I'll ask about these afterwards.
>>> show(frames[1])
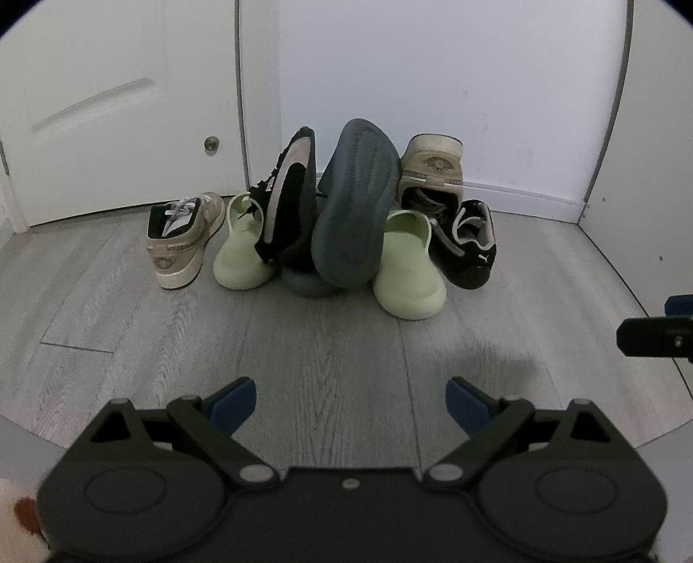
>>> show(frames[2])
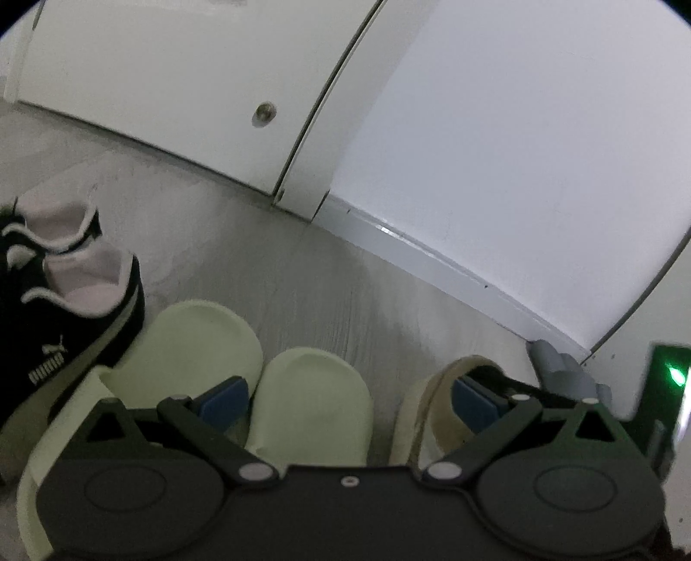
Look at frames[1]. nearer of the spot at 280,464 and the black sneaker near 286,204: the spot at 280,464
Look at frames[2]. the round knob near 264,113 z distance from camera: 0.410 m
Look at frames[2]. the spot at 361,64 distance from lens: 0.364 m
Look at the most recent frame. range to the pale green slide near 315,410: 0.233 m
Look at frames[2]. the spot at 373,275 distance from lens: 0.474 m
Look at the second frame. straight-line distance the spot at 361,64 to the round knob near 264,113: 0.161 m
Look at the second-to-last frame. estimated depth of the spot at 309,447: 0.295 m
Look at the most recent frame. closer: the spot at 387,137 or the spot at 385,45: the spot at 385,45
